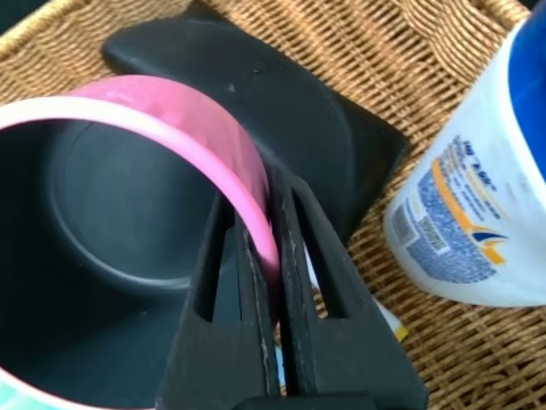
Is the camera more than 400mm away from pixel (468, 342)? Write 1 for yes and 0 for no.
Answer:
0
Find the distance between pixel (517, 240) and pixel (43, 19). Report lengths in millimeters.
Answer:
250mm.
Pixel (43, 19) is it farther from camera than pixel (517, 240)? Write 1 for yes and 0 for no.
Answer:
1
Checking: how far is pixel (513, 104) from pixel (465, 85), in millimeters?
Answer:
158mm.
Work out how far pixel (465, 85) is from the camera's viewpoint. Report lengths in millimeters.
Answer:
233mm.
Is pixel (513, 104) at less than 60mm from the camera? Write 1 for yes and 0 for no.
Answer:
0
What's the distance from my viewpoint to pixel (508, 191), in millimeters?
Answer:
102mm.
